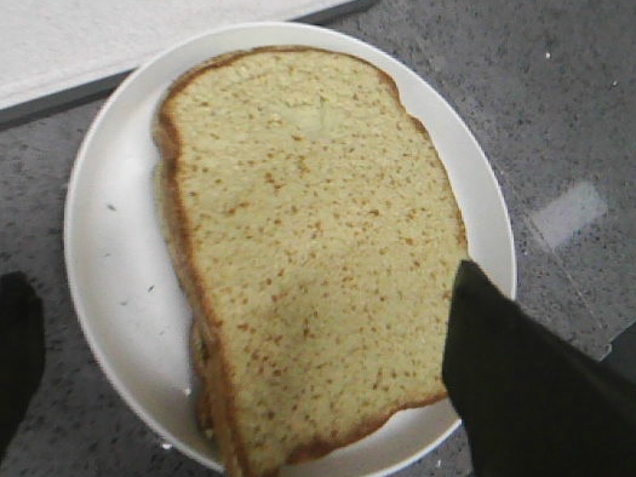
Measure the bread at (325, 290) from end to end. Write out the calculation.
Real size ≈ 14.7 cm
Endpoints: (279, 48), (354, 441)
Size in pixels = √((354 - 279)² + (441 - 48)²) = 400 px
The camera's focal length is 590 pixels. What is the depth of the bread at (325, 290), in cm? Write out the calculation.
Distance = focal length × real size / size in pixels = 590 × 14.7 / 400 = 21.7 cm
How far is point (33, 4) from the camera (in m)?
0.246
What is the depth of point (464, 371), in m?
0.097
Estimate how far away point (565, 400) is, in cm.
7.5
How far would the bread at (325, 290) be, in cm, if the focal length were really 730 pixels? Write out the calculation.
Distance = focal length × real size / size in pixels = 730 × 14.7 / 400 = 26.8 cm
